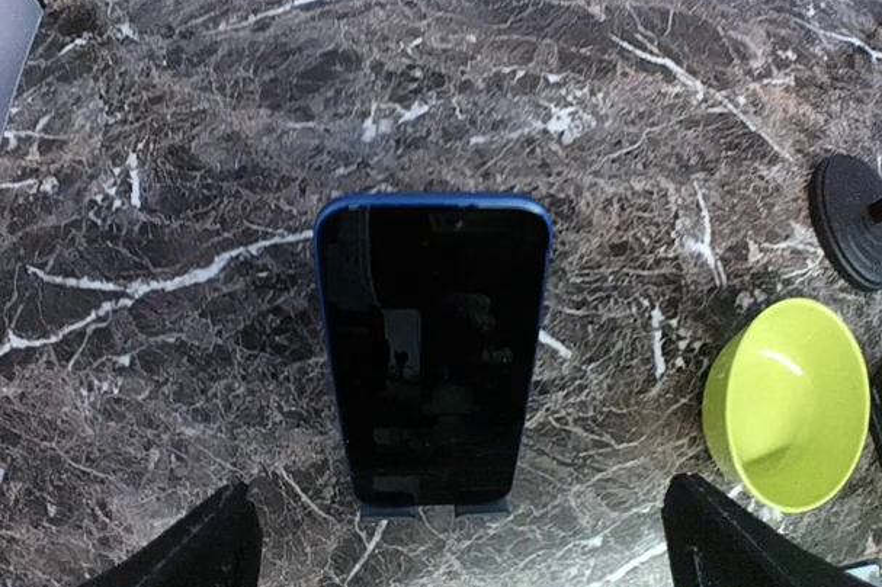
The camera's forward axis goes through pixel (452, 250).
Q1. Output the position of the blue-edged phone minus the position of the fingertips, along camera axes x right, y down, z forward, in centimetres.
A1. (-0.8, -4.6, 6.0)

